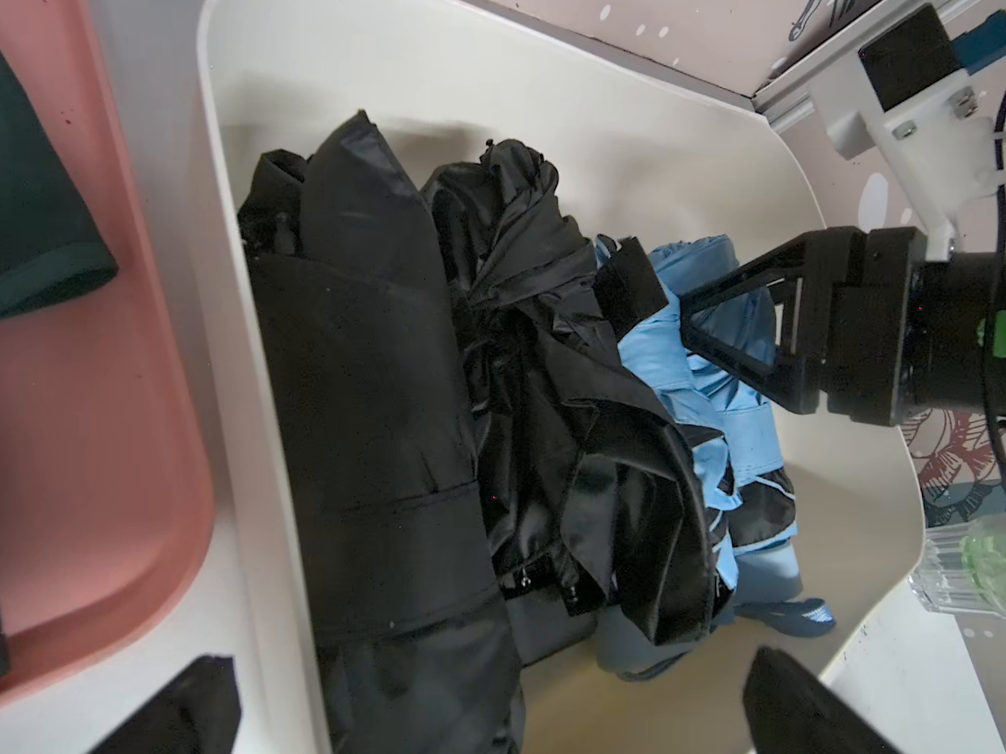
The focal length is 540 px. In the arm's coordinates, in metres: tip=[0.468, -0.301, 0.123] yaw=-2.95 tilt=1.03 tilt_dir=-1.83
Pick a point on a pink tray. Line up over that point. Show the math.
Pink tray: at (71, 397)
Spot straight below the gripper: (385, 661)
Offset right in the image: about -0.076 m
Offset up in the image: about 0.063 m
Image right, in the arm's axes = (cos(yaw), sin(yaw)) = (cos(-2.95), sin(-2.95)) = (-0.982, -0.190)
Image up, in the arm's axes = (-sin(yaw), cos(yaw)) = (0.190, -0.982)
Move = offset right * image right + offset up * image up = -0.076 * (-0.982, -0.190) + 0.063 * (0.190, -0.982) = (0.087, -0.047) m
New position = tip + move = (0.468, -0.301) + (0.087, -0.047) = (0.555, -0.348) m
Distance to move = sqrt(0.087^2 + (-0.047)^2) = 0.099 m
Lined up already (within 0.02 m)? 0.099 >= 0.02, so no
